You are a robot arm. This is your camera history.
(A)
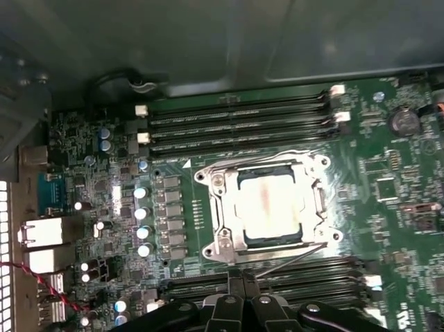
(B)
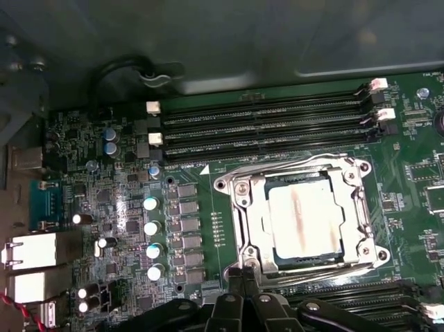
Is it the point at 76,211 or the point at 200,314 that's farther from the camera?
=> the point at 76,211
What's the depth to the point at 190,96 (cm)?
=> about 19 cm
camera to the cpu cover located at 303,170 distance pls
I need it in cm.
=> about 17 cm
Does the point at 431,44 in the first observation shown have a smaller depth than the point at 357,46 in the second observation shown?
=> nope
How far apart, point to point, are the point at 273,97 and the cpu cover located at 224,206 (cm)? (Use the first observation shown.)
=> about 9 cm
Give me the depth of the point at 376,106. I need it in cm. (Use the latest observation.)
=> about 17 cm
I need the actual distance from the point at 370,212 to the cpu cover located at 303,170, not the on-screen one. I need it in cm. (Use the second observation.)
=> about 5 cm
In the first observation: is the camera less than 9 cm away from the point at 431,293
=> nope
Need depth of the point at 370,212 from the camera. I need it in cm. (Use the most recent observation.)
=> about 17 cm
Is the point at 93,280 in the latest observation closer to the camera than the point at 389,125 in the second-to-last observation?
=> yep
